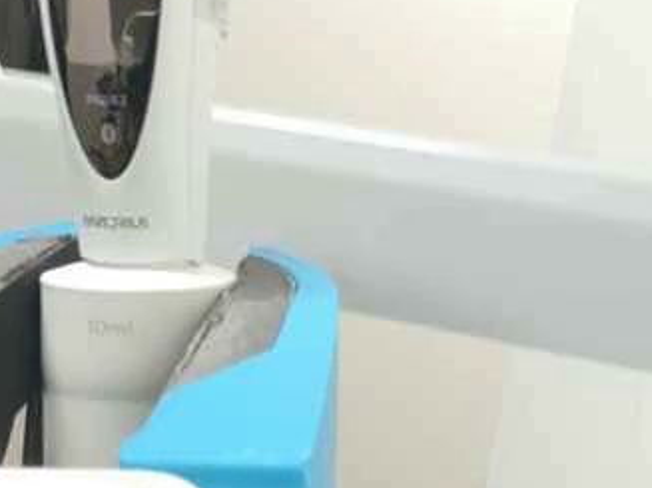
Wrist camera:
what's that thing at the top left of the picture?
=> it's the upper part of a white handheld-looking device with a dark oval panel.
How far from the camera would you say the spot at (x=529, y=407) is? Reply in plain English.
=> The depth is 481 mm.
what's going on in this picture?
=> a gripper with blue-edged fingers is around a white device marked 10ml, with a blurry pale bar and a light wall behind it.
Please compute the straight-line distance between the spot at (x=373, y=473) and the point seen at (x=565, y=251). Reply in plain English.
=> About 785 mm, straight-line.
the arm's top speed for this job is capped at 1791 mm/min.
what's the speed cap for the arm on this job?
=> it's capped at 1791 mm/min.
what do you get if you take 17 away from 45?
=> it's 28
Next: depth of the spot at (x=373, y=473) minus depth of the point seen at (x=565, y=251). Reply in plain English.
=> Just about 745 mm.
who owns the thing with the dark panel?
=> can't tell from the photo
